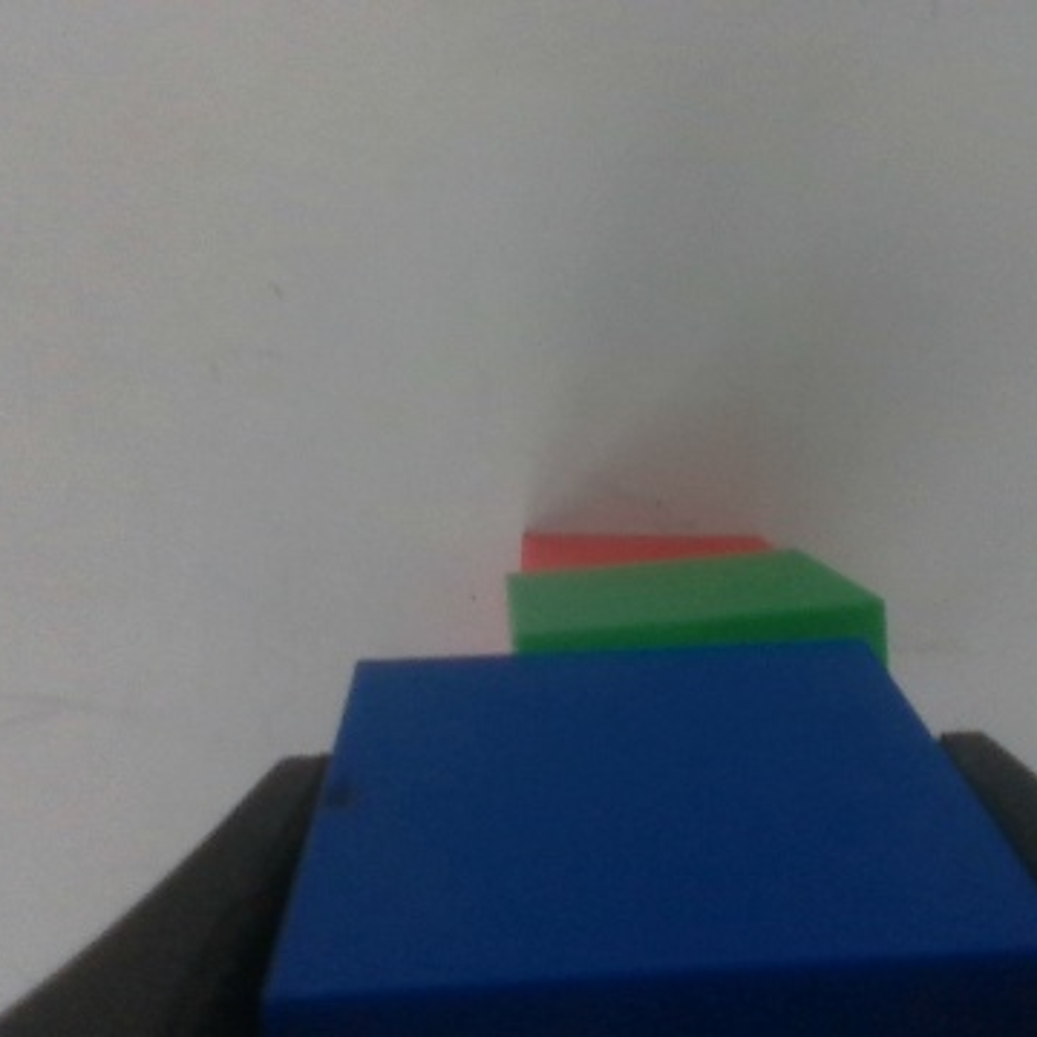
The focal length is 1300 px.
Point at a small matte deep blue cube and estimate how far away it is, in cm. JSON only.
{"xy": [652, 845], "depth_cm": 10.4}
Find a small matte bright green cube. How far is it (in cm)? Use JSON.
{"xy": [689, 614], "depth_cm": 21.6}
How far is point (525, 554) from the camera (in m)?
0.261
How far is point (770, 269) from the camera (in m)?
0.263
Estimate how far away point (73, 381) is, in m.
0.253
